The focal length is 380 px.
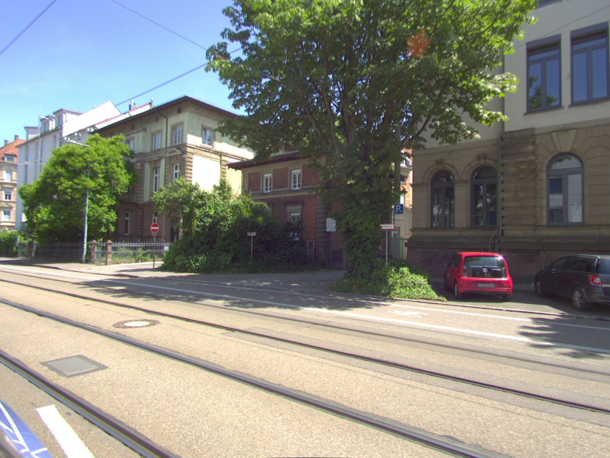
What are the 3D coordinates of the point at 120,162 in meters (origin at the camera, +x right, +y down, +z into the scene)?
(-15.13, -5.31, 31.39)

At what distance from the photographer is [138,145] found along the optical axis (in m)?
36.0

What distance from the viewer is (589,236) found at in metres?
14.7

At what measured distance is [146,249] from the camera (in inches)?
1361

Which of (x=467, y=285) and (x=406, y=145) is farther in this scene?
(x=406, y=145)

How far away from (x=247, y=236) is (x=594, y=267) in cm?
1557

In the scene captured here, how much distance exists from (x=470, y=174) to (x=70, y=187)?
27107 millimetres

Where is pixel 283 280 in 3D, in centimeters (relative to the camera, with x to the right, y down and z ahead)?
(-92, 217, 1646)

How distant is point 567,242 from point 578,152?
143 inches

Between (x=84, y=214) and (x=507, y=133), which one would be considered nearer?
(x=507, y=133)

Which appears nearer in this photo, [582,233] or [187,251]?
[582,233]

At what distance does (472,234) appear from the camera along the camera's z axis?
1808cm

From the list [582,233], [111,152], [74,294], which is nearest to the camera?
[74,294]

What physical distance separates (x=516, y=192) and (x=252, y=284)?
1186 centimetres

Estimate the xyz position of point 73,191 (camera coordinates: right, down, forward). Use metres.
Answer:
(-17.00, -2.65, 28.22)

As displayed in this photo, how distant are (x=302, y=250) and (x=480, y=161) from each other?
10.3 m

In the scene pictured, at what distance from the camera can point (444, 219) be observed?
19.4 meters

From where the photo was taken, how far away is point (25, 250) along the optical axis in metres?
38.7

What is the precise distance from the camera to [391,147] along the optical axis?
11.7 m

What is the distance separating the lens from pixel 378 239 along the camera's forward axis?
14.3 meters

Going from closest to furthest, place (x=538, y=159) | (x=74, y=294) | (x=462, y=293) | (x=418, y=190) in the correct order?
(x=74, y=294), (x=462, y=293), (x=538, y=159), (x=418, y=190)

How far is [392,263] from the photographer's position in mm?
14227

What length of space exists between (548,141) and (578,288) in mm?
8048
